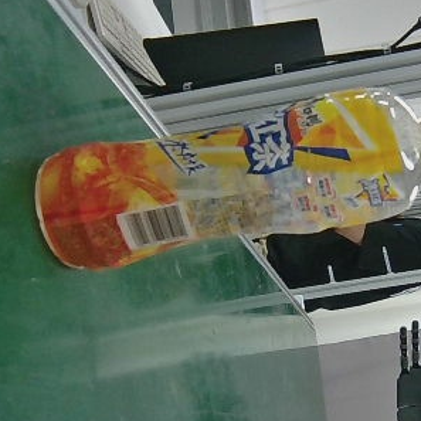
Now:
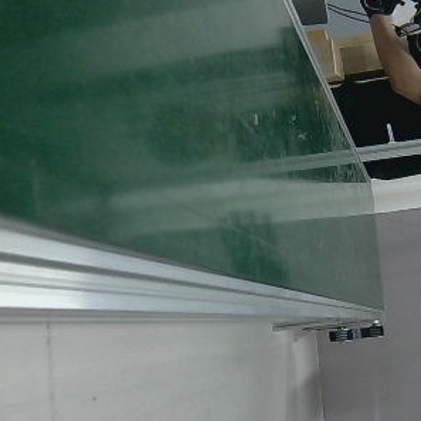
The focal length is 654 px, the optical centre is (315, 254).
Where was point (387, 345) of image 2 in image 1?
out of view
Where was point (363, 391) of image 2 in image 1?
out of view
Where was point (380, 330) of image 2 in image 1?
out of view
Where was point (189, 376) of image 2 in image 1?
out of view
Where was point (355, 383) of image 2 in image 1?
out of view
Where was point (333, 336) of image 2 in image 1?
out of view
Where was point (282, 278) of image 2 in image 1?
out of view
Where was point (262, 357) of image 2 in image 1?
out of view
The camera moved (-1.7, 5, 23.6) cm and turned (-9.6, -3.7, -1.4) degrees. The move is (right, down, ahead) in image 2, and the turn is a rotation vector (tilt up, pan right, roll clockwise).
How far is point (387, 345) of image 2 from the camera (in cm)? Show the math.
Same point in image 1: out of view, so can't triangulate
Depth by eye ~ 162.8 cm
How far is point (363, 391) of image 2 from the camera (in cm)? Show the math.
Same point in image 1: out of view, so can't triangulate
Depth by eye ~ 162.8 cm
